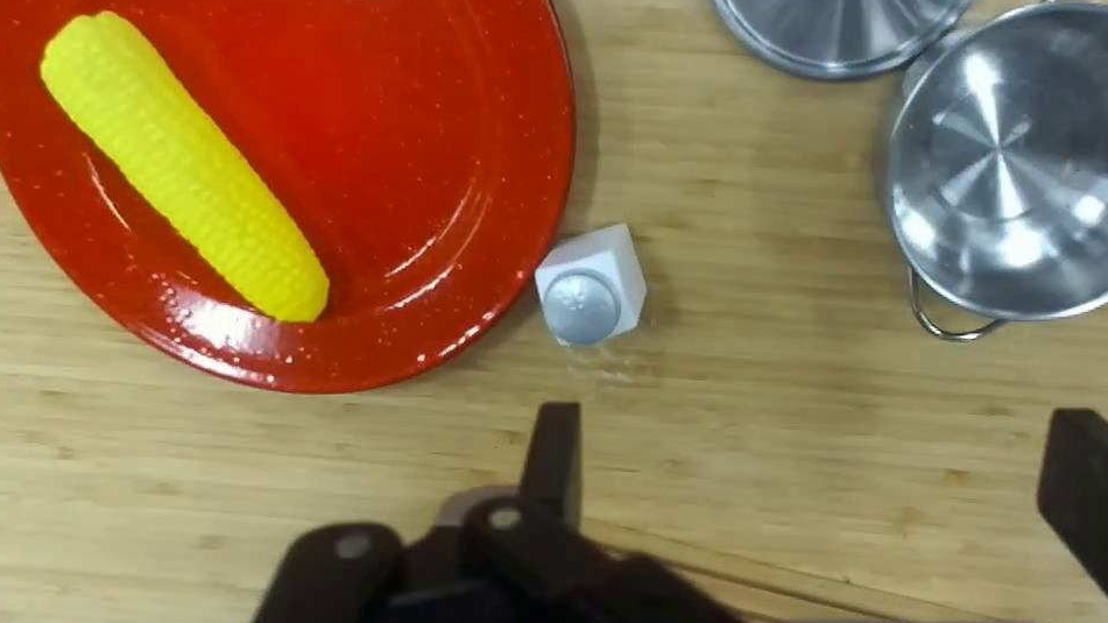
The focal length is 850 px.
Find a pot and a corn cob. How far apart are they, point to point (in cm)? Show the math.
Pot: pixel (1050, 128), depth ≈ 35.6 cm
Corn cob: pixel (113, 85), depth ≈ 33.2 cm
Difference across the image ≈ 37.5 cm
Depth difference = 35.6 - 33.2 = 2.4 cm
Distance = sqrt(difference across the image^2 + depth difference^2) = sqrt(37.5^2 + 2.4^2) = 37.6 cm
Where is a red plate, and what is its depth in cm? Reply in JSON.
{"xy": [351, 27], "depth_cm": 36.8}
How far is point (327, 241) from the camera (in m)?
0.404
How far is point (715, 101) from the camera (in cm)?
37.9
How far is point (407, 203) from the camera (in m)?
0.398
